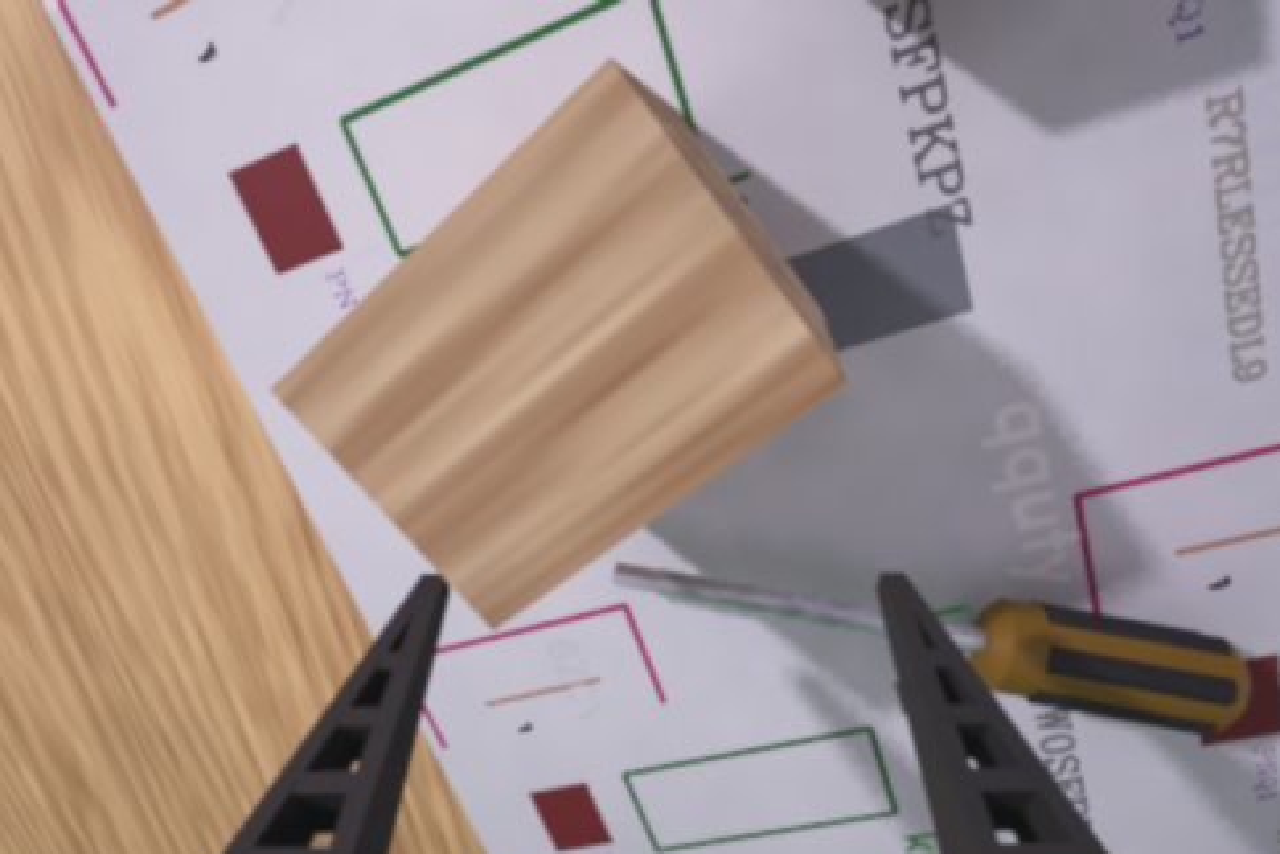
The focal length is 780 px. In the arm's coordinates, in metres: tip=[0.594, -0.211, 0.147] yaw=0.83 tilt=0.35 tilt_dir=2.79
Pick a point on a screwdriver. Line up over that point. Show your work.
Screwdriver: at (1032, 651)
Where the gripper would land: (695, 470)
Offset right in the image ~ 0.069 m
Offset up in the image ~ -0.028 m
Image right, in the arm's axes = (cos(yaw), sin(yaw)) = (cos(0.83), sin(0.83)) = (0.675, 0.738)
Image up, in the arm's axes = (-sin(yaw), cos(yaw)) = (-0.738, 0.675)
Move = offset right * image right + offset up * image up = 0.069 * (0.675, 0.738) + (-0.028) * (-0.738, 0.675) = (0.067, 0.032) m
Goal = tip + move = (0.594, -0.211) + (0.067, 0.032) = (0.661, -0.179) m
Length of the move = sqrt(0.067**2 + 0.032**2) = 0.074 m
Already lined up (within 0.02 m)? 0.074 >= 0.02, so no
